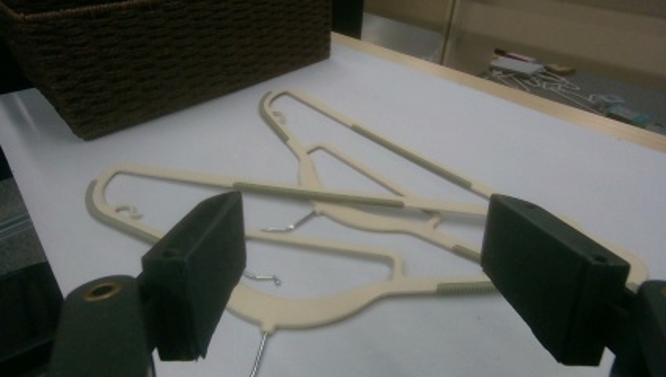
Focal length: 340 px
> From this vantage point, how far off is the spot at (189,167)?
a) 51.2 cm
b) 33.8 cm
b) 33.8 cm
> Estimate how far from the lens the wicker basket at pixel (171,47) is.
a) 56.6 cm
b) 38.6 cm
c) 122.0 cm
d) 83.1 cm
b) 38.6 cm
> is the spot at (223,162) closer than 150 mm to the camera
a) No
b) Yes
a) No
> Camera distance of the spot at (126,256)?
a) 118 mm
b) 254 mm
b) 254 mm
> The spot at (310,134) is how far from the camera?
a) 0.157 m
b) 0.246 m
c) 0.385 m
c) 0.385 m
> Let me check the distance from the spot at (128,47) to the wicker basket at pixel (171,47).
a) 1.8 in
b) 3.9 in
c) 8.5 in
a) 1.8 in
